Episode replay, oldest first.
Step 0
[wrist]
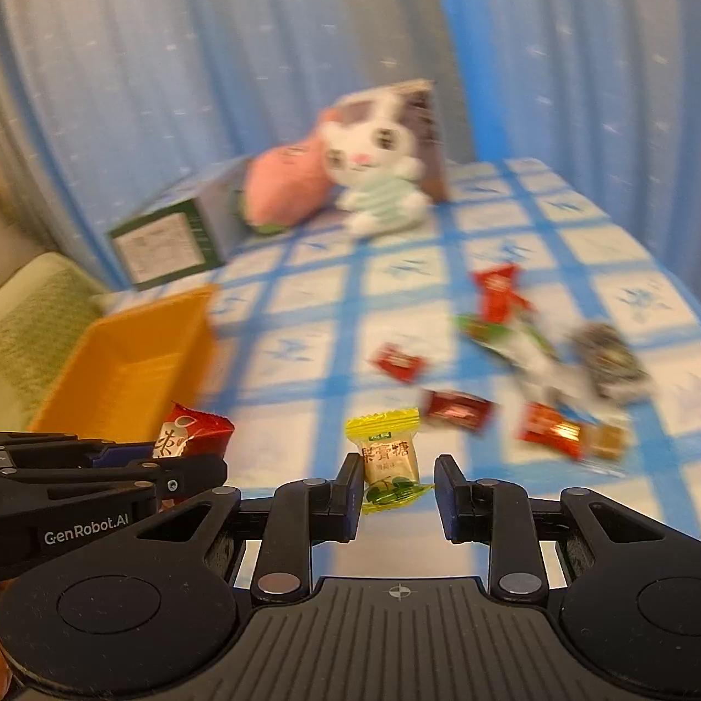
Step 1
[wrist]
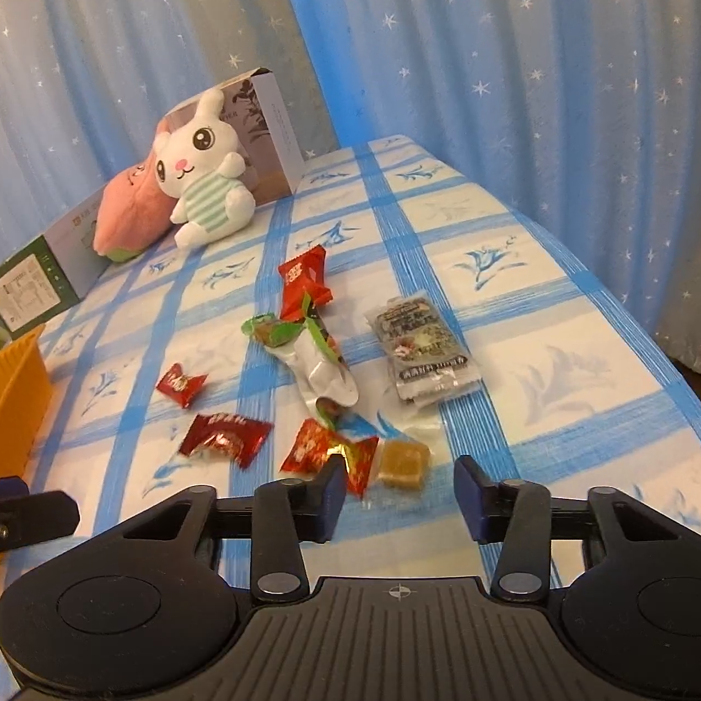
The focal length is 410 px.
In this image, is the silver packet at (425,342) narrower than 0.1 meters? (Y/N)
Y
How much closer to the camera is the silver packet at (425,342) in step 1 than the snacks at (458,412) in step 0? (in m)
0.071 meters
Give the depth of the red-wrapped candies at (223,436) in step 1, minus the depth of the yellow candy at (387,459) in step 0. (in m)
0.076 meters
